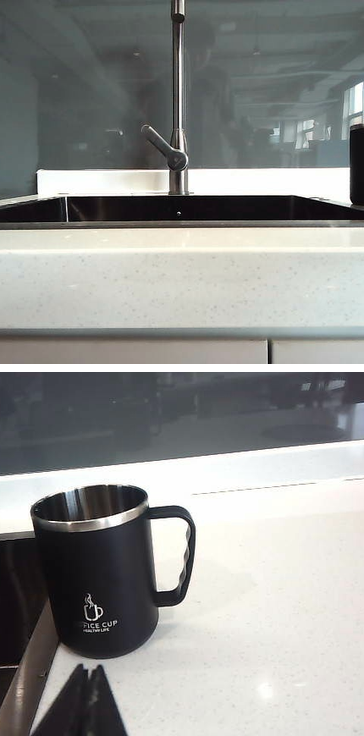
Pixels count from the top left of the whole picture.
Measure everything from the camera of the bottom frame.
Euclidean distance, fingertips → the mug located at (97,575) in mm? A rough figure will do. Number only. 152
